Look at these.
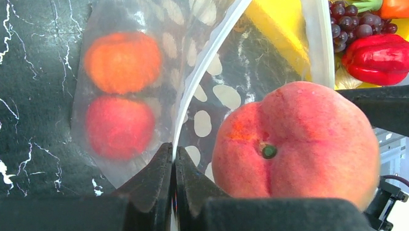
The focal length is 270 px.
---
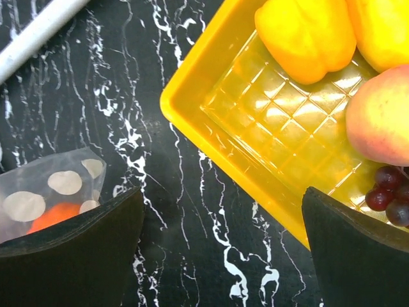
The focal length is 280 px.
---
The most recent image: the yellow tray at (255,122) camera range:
29.6 centimetres.
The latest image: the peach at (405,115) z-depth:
17.5 centimetres.
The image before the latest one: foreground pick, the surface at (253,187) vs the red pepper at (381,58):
The surface at (253,187).
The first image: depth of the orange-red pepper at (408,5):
46.3 centimetres.
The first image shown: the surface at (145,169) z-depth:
10.2 centimetres.
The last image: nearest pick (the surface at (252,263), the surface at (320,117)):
The surface at (320,117).
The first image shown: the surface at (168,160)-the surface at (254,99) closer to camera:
The surface at (168,160).
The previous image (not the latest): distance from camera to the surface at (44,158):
30.7 centimetres.
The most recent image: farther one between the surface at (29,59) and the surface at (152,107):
The surface at (29,59).
